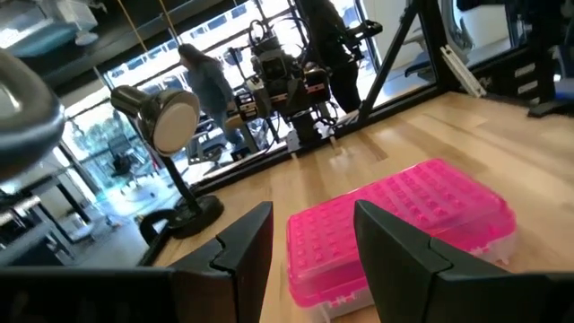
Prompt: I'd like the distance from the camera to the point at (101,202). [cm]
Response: 464.2 cm

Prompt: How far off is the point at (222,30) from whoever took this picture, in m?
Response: 4.469 m

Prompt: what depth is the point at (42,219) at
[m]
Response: 3.383 m

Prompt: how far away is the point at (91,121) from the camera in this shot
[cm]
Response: 453.5 cm

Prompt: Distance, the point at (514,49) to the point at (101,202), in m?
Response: 5.389 m

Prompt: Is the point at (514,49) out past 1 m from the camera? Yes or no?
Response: no

